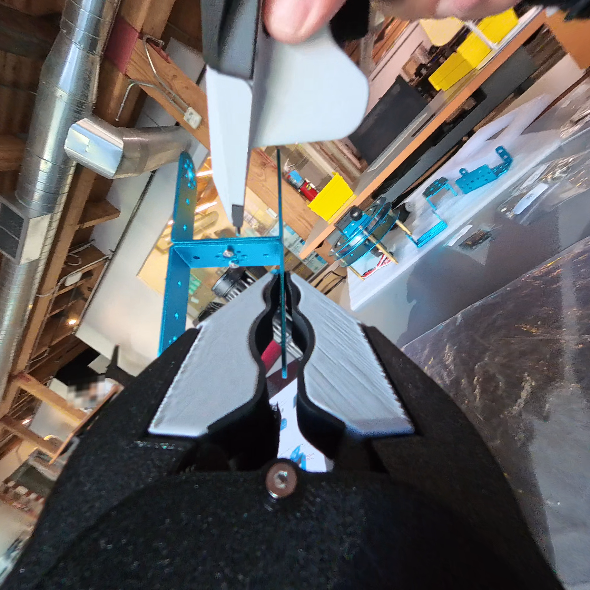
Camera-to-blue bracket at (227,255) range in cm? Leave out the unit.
14.5

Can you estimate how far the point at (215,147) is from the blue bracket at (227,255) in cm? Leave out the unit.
5.1

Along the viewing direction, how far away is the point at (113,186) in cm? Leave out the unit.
459.8

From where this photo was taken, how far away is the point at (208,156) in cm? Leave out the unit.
410.4

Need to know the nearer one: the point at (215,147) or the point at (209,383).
point at (209,383)

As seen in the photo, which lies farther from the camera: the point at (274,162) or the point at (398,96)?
point at (274,162)

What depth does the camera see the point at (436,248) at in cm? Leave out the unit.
36.1

